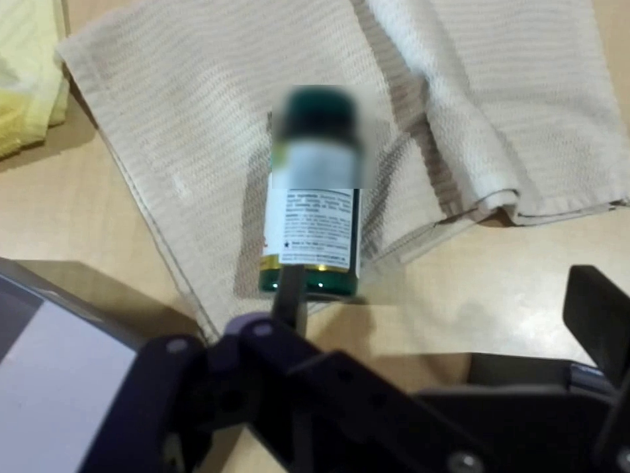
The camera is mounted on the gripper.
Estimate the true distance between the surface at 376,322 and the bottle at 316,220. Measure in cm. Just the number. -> 7.8
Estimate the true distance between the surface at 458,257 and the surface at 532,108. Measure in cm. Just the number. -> 10.5
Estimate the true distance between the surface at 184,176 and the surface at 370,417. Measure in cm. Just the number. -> 23.4
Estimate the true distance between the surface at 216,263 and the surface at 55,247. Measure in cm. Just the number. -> 9.2
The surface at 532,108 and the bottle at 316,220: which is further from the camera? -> surface at 532,108
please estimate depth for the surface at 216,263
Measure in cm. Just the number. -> 27.8
